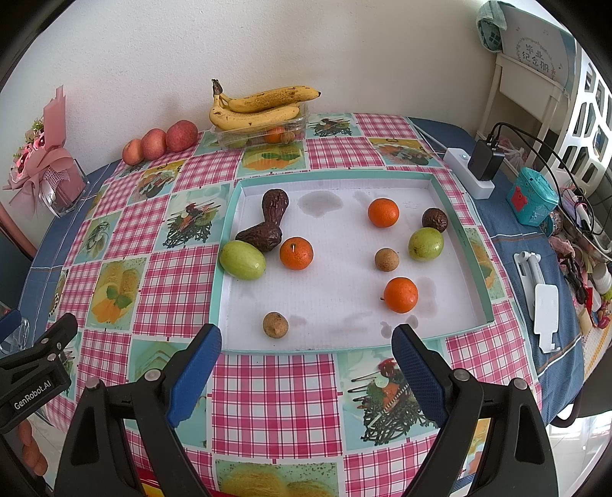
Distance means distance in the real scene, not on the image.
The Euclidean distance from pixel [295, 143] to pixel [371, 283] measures 31 cm.
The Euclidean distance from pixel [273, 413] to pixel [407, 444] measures 13 cm.
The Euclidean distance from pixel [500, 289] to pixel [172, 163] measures 63 cm.
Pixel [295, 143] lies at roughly 41 cm from the camera.
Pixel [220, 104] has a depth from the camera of 36 cm.
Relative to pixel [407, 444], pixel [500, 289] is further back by 8 cm.
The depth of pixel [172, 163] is 42 cm.
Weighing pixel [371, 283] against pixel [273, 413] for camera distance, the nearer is pixel [273, 413].
